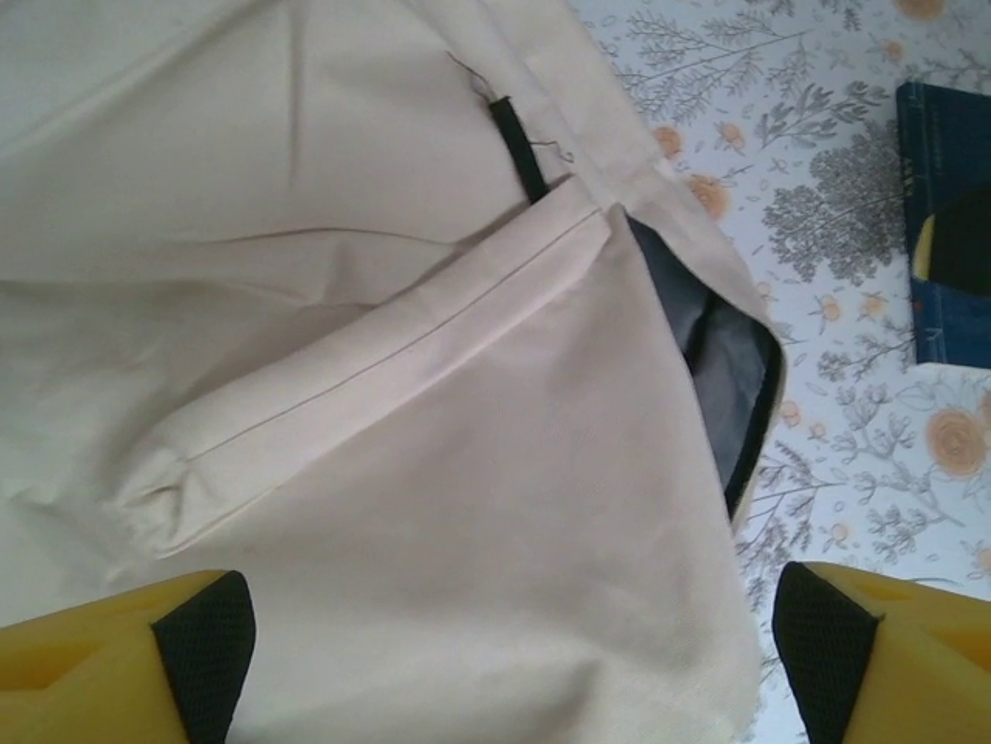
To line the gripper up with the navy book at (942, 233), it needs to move 22 cm right.
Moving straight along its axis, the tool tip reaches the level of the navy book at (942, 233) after 23 cm.
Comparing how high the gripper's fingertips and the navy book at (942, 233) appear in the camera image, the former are lower.
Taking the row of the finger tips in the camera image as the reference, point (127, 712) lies below it.
